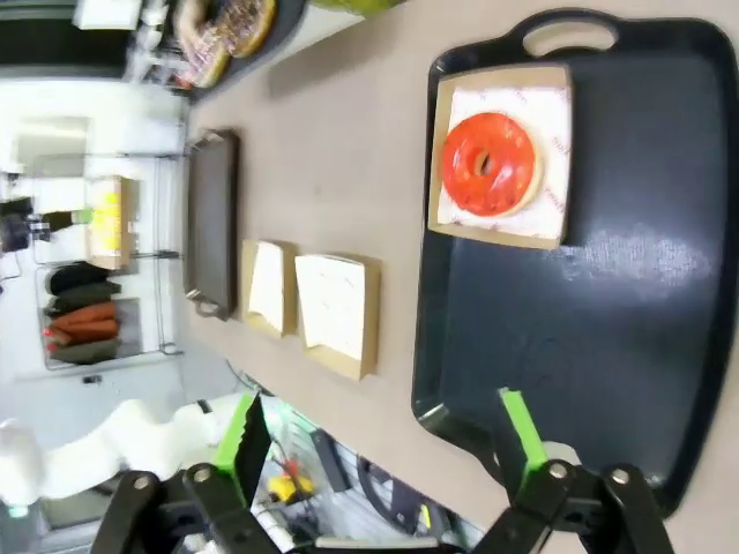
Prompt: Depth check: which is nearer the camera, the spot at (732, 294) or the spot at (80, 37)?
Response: spot at (732, 294)

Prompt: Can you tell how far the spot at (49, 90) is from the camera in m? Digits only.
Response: 2.86

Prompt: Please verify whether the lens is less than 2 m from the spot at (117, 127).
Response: No

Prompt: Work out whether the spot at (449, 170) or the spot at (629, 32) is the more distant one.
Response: spot at (449, 170)

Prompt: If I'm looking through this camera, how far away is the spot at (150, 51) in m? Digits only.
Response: 2.25

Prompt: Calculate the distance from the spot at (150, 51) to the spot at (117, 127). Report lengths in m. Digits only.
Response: 1.52

